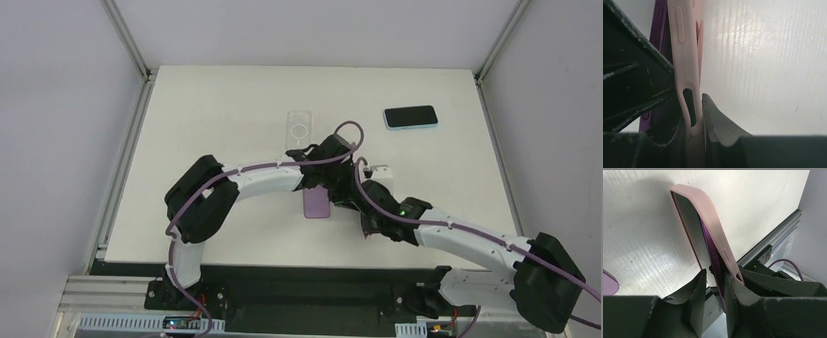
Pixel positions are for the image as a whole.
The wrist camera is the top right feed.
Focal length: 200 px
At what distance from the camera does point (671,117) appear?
9.9 cm.

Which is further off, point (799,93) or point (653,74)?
Point (799,93).

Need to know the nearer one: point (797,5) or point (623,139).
Point (623,139).

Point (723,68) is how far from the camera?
18.7 cm.

